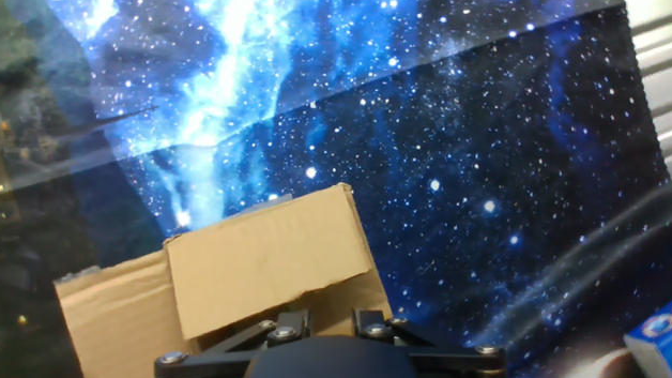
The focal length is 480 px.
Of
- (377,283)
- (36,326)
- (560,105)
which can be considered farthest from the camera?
(560,105)

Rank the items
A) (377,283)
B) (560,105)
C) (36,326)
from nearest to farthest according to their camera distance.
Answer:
(377,283)
(36,326)
(560,105)

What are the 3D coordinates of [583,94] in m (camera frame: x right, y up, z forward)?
(0.229, 0.087, 0.447)

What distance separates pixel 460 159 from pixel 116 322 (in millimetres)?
305

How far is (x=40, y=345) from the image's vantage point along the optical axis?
1.301 feet

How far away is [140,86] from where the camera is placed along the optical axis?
41.0 cm

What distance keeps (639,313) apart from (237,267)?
389 mm

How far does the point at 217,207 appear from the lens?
0.414 meters

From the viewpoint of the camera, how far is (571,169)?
1.457 feet

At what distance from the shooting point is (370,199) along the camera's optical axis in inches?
16.79

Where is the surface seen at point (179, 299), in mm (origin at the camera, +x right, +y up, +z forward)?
(-83, -59, 259)

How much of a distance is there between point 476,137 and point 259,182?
19.9 centimetres

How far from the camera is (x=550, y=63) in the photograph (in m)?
0.444

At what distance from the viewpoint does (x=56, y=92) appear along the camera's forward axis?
402 mm

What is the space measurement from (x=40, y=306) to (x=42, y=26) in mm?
230

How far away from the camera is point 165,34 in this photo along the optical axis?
412 millimetres

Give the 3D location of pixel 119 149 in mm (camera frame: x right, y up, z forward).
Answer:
(-181, 33, 407)

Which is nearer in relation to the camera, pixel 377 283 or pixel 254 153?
pixel 377 283

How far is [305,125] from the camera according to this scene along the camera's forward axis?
1.384ft

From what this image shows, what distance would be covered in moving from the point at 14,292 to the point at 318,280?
0.289 metres

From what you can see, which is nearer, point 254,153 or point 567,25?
point 254,153

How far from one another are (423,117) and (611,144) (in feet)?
0.588
